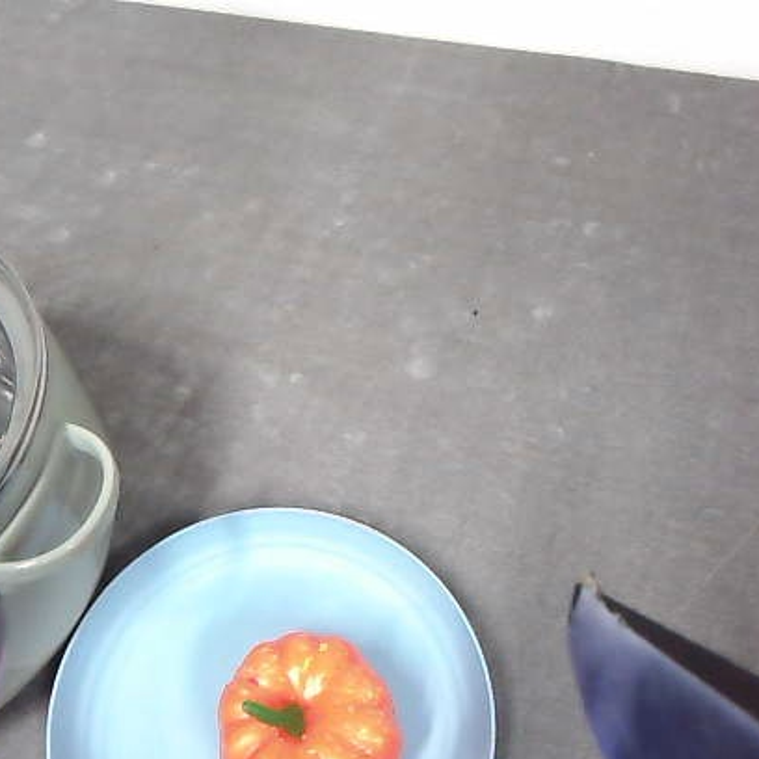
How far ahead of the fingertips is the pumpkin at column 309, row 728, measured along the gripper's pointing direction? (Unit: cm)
15.8 centimetres

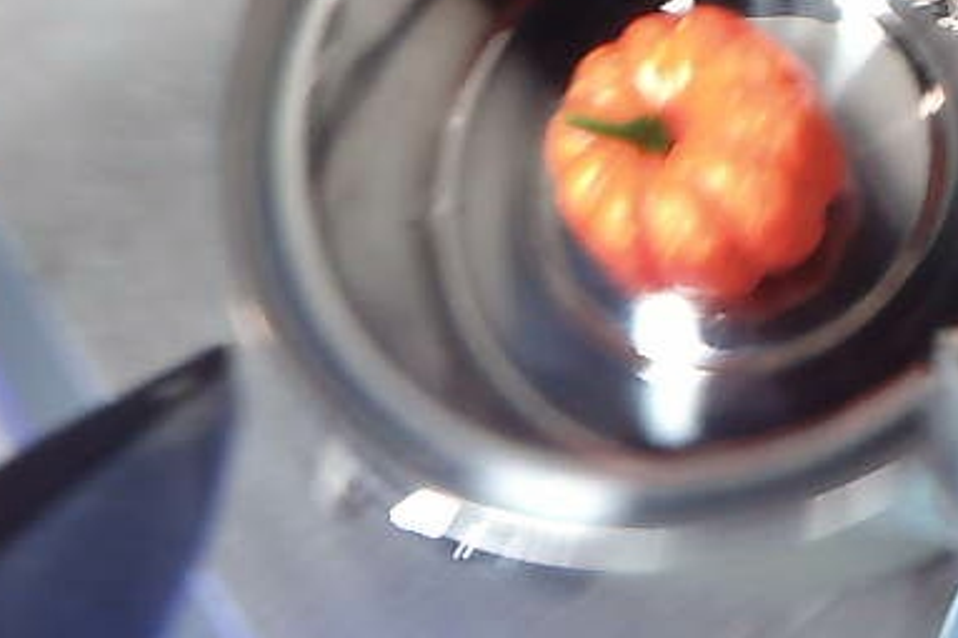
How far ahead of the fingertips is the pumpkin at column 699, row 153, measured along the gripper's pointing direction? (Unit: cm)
15.4 centimetres

